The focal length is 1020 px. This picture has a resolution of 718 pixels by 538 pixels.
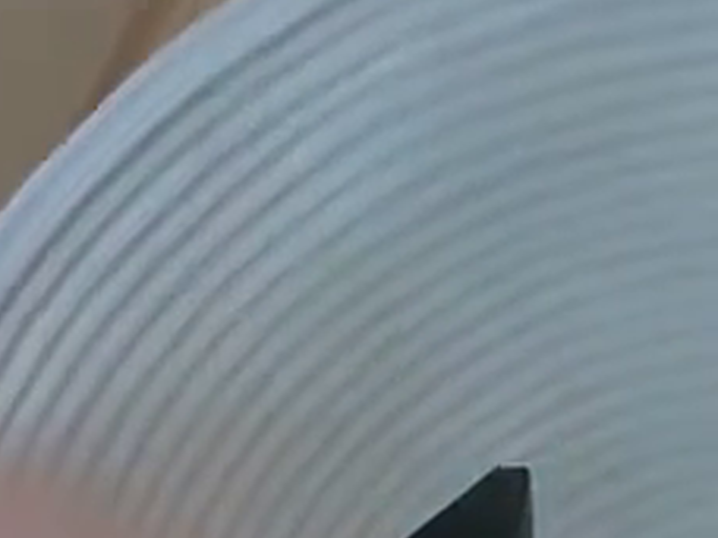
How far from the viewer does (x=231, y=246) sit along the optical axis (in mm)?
187

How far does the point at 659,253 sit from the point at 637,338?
0.016 metres

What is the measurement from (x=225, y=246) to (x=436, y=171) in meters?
0.040

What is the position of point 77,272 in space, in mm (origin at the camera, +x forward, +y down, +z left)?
(191, 1, 48)

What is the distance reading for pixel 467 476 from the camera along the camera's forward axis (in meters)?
0.188

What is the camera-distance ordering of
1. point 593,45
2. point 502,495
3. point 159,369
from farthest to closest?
point 159,369
point 593,45
point 502,495

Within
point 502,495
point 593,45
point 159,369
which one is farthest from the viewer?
point 159,369

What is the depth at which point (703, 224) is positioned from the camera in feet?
0.571

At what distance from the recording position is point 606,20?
169 millimetres

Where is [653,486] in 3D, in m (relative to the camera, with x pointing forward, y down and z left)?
(0.183, 0.041, -0.055)

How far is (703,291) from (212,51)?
0.094 metres

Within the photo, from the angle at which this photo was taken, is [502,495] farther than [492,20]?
No

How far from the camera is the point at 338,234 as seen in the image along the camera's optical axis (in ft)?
0.603

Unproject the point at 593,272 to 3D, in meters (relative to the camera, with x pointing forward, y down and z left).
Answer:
(0.179, 0.000, -0.042)

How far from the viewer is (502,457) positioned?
186 mm

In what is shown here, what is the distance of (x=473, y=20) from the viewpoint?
0.172 m

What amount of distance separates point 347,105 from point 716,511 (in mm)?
100

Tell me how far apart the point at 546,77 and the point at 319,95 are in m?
0.039

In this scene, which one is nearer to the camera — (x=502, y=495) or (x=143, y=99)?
(x=502, y=495)

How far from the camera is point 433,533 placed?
0.087m

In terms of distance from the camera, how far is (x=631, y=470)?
18.3 centimetres

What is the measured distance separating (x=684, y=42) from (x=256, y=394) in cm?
9.8
